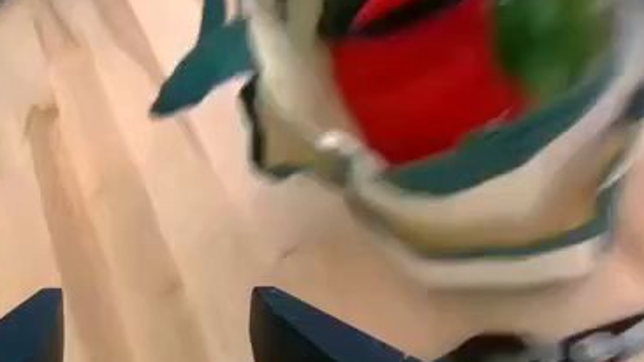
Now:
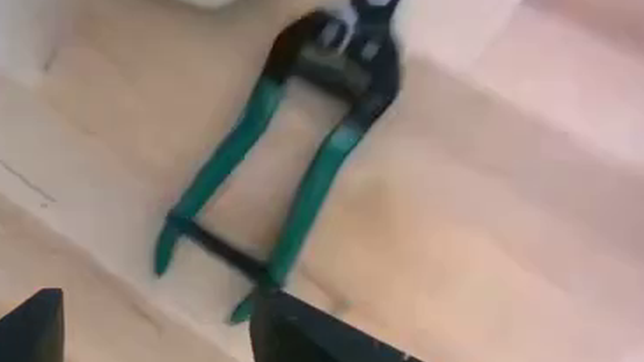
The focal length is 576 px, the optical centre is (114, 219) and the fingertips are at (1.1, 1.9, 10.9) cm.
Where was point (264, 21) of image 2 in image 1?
[466, 319]
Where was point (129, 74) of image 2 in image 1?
[338, 295]
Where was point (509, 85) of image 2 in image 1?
out of view
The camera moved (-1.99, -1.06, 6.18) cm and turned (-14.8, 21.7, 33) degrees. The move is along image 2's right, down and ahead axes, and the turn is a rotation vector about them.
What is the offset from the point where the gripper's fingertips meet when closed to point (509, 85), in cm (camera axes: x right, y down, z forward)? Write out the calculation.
Same point in image 1: out of view, so can't triangulate
Depth ≈ 19.8 cm
Right of the camera ≈ 13.8 cm
Down from the camera ≈ -4.7 cm
Offset = (right, down, depth) − fingertips = (13.8, -4.7, 19.8) − (1.1, 1.9, 10.9) = (12.7, -6.6, 8.9) cm
Would closing now pinch that exact spot? no
